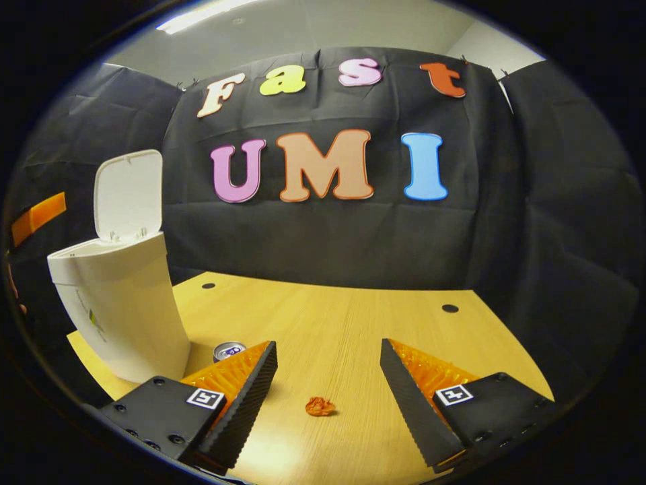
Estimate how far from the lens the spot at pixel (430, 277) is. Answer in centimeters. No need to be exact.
72
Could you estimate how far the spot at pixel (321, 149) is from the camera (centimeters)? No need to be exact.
76
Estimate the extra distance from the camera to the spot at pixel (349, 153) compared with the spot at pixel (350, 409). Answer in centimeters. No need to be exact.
51
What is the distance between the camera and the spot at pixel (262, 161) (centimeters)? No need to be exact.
82
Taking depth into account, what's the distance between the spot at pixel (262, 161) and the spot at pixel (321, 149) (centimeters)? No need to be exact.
24
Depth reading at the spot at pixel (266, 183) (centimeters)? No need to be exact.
83
